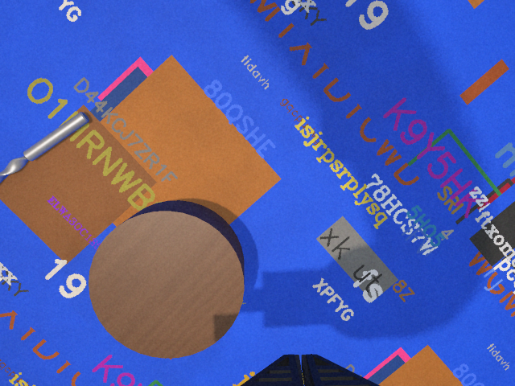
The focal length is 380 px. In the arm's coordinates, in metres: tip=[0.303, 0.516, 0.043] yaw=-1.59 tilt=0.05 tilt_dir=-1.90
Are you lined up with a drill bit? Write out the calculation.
Drill bit: pixel (46, 144)
Going straight down, the gripper lands at: (285, 301)
Gap right in the picture ~ -0.098 m
Gap up in the picture ~ 0.075 m
Picture right, in the arm's axes = (cos(yaw), sin(yaw)) = (cos(-1.59), sin(-1.59)) = (-0.019, -1.000)
Picture up, in the arm's axes = (-sin(yaw), cos(yaw)) = (1.000, -0.019)
Move = gap right * picture right + gap up * picture up = -0.098 * (-0.019, -1.000) + 0.075 * (1.000, -0.019) = (0.077, 0.097) m
Target = tip + move = (0.303, 0.516) + (0.077, 0.097) = (0.380, 0.613) m
Length of the move = sqrt(0.077**2 + 0.097**2) = 0.124 m
Lined up (within 0.02 m)? 0.124 >= 0.02, so no
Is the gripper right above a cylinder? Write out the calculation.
Cylinder: pixel (168, 280)
Going straight down, the gripper lands at: (285, 301)
Gap right in the picture ~ -0.048 m
Gap up in the picture ~ 0.022 m
Picture right, in the arm's axes = (cos(yaw), sin(yaw)) = (cos(-1.59), sin(-1.59)) = (-0.019, -1.000)
Picture up, in the arm's axes = (-sin(yaw), cos(yaw)) = (1.000, -0.019)
Move = gap right * picture right + gap up * picture up = -0.048 * (-0.019, -1.000) + 0.022 * (1.000, -0.019) = (0.023, 0.048) m
Target = tip + move = (0.303, 0.516) + (0.023, 0.048) = (0.326, 0.564) m
Length of the move = sqrt(0.023**2 + 0.048**2) = 0.053 m
Lined up (within 0.02 m)? 0.053 >= 0.02, so no
